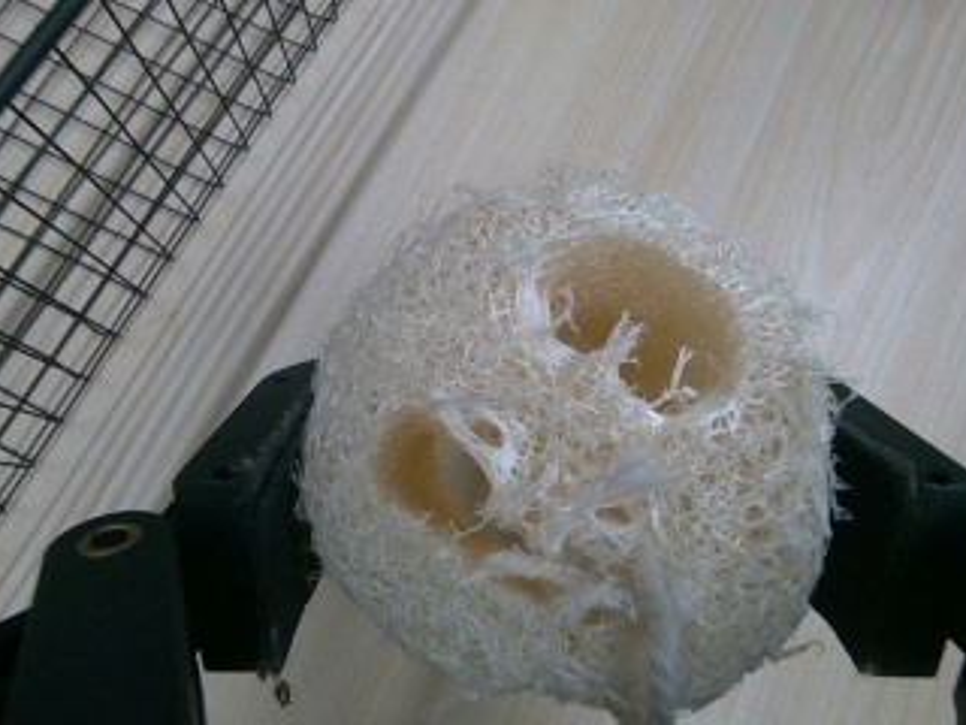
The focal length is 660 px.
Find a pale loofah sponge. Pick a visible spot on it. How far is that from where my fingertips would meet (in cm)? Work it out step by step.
Where the fingertips would meet: pixel (542, 406), depth ≈ 11.4 cm
Pale loofah sponge: pixel (569, 463), depth ≈ 6.0 cm
Forward = object depth - fingertip depth = 6.0 - 11.4 = -5.4 cm
Right of the fingertips ≈ -0.2 cm
Down from the fingertips ≈ 0.2 cm
Distance = √(forward² + right² + down²) = √((-5.4)² + (-0.2)² + 0.2²) = 5.4 cm
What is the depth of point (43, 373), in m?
0.18
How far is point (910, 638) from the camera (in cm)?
7.0
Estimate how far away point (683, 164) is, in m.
0.20
